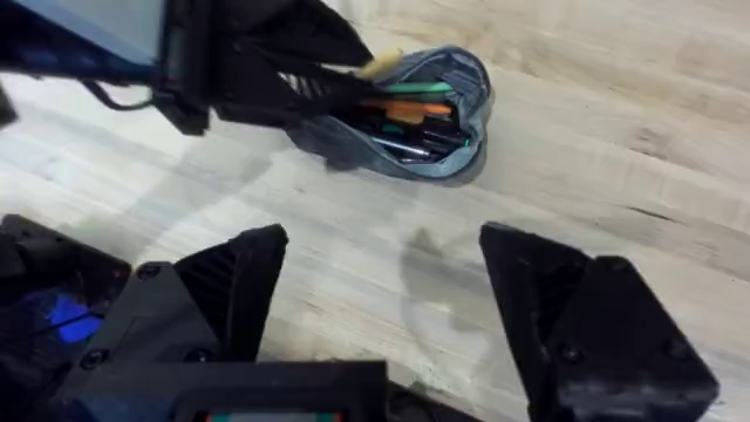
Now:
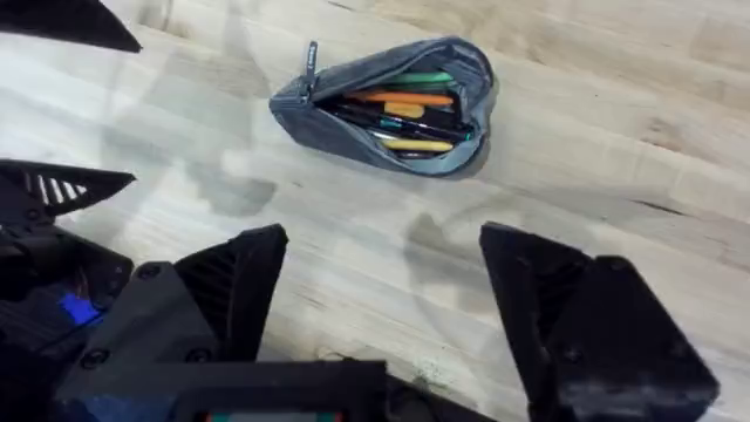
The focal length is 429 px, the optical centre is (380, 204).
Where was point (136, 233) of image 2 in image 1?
[136, 239]
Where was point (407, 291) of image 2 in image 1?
[406, 295]
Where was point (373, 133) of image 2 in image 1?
[375, 138]
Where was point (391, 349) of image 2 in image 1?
[389, 354]
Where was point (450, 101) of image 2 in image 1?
[448, 110]
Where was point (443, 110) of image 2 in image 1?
[442, 119]
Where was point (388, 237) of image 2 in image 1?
[387, 241]
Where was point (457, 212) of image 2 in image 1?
[455, 217]
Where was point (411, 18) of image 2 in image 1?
[412, 32]
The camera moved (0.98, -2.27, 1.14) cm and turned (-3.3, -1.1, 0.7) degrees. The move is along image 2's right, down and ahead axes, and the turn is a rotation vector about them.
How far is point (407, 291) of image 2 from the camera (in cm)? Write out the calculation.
In image 1: (406, 295)
Lens distortion: small
Corrected for the turn = (406, 295) rotated by (3.3, 1.1, -0.7) degrees = (415, 269)
Parallax in y = 269 - 291 = -22 px
Pixels from centre = 269 - 204 = 65 px
Depth = (focal length * move down - pixels from centre * move ahead) / parallax = (429 * (-2.27) - 65 * 1.14) / (-22) = (-973.83 - 74.1) / (-22) = -1047.93 / (-22) = 47.6 cm
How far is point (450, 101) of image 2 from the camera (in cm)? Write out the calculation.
In image 1: (448, 110)
Lens distortion: small
Corrected for the turn = (448, 110) rotated by (3.3, 1.1, -0.7) degrees = (456, 82)
Parallax in y = 82 - 101 = -19 px
Pixels from centre = 82 - 204 = -122 px
Depth = (focal length * move down - pixels from centre * move ahead) / parallax = (429 * (-2.27) - (-122) * 1.14) / (-19) = (-973.83 - (-139.08)) / (-19) = -834.75 / (-19) = 43.9 cm
